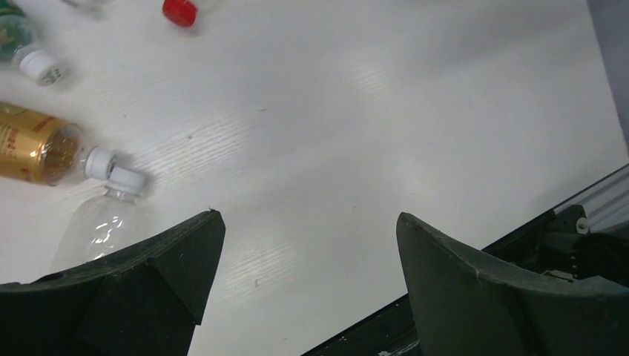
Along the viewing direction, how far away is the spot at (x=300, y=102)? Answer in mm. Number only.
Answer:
404
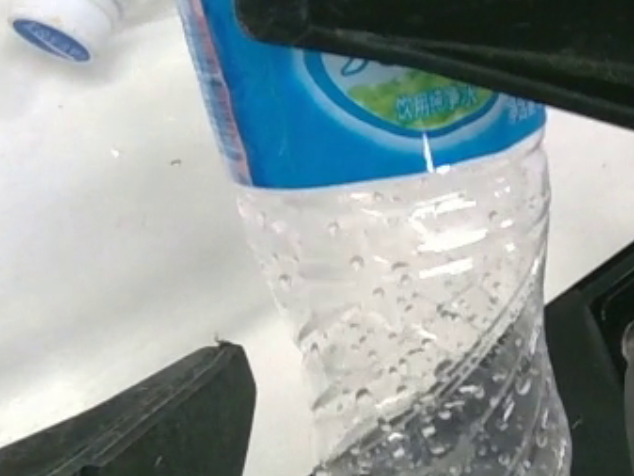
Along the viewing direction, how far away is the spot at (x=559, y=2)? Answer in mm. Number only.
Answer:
115
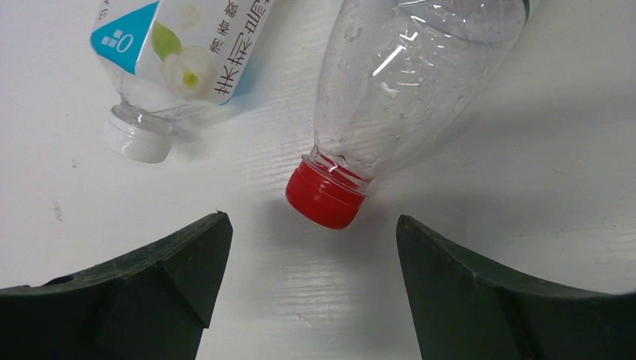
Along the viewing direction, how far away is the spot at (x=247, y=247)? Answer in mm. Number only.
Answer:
187
